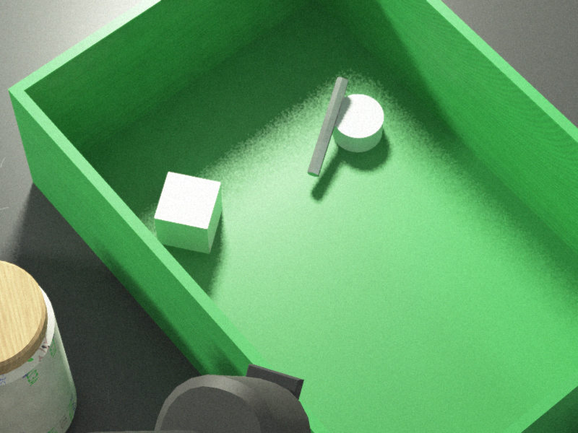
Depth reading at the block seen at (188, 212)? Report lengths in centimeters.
Maybe 112.4 centimeters.
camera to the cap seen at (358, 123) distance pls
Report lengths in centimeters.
Roughly 117.6 centimeters from the viewpoint.
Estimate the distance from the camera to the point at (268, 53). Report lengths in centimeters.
122.8 centimeters from the camera.
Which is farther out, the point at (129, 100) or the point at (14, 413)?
The point at (129, 100) is farther.
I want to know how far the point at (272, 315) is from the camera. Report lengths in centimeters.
The depth is 112.8 centimeters.
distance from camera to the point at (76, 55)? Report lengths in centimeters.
Estimated at 108.7 centimeters.
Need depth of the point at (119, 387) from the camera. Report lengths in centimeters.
Its depth is about 110.6 centimeters.
